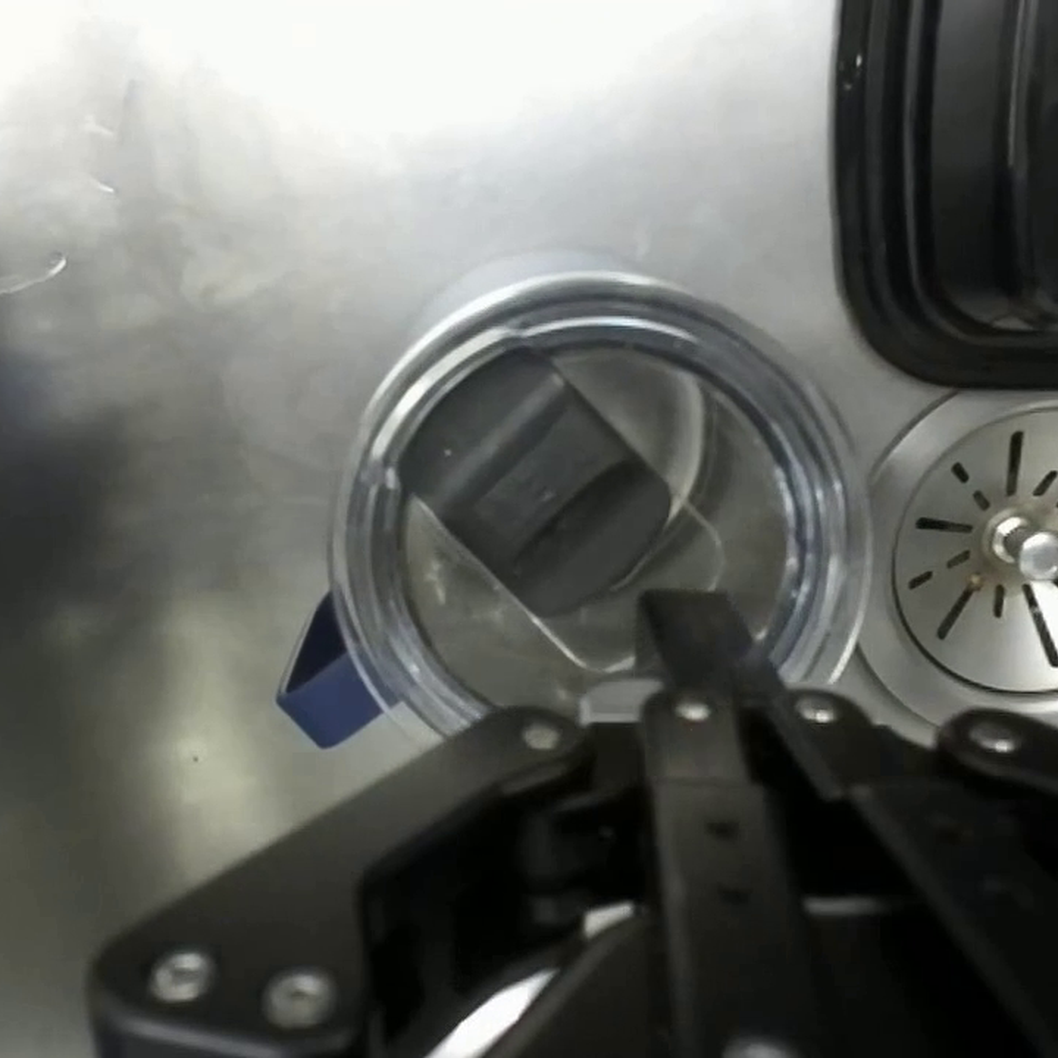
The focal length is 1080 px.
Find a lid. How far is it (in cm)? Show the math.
Pixel: (598, 457)
Edges: (335, 527), (840, 454)
Size in the image = sqrt((840 - 335)**2 + (527 - 454)**2) = 510 px
Real size ~ 9.0 cm
Distance = focal length * real size / size in the image = 1080 * 9.0 / 510 = 19.1 cm
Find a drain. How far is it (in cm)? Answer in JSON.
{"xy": [1049, 526], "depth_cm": 30.3}
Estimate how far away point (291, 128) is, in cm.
27.1
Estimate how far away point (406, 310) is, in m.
0.29
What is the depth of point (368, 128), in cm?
27.1
